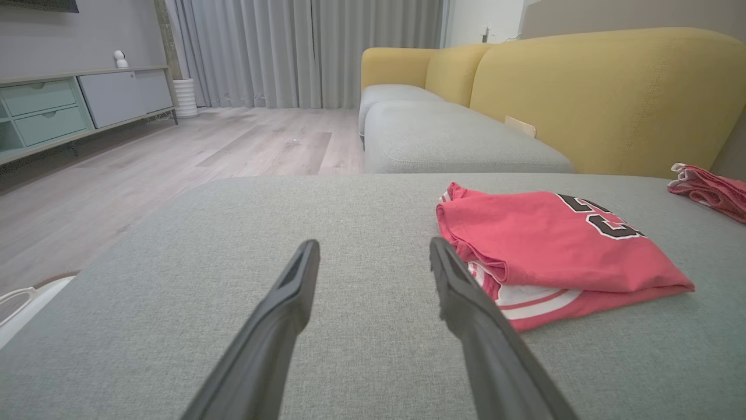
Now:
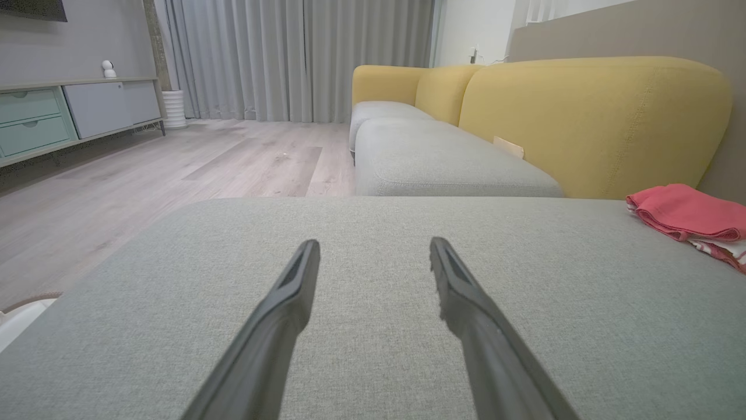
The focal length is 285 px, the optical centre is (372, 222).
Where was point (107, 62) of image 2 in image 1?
[119, 52]
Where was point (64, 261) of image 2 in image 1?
[87, 244]
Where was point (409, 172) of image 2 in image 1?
[418, 152]
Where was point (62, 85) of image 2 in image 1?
[76, 75]
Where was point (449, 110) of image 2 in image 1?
[460, 91]
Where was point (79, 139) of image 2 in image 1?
[95, 128]
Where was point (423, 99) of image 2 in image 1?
[434, 81]
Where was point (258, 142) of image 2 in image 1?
[268, 129]
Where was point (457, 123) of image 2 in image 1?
[468, 104]
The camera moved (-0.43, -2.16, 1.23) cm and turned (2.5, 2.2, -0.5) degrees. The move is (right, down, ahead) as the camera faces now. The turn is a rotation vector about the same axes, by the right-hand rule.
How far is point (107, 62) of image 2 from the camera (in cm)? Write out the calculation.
Same point in image 1: (119, 52)
Lens distortion: too large to triangulate
Depth ≈ 228.3 cm
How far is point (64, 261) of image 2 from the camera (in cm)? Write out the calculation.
Same point in image 1: (87, 244)
Lens distortion: too large to triangulate
Depth ≈ 90.4 cm
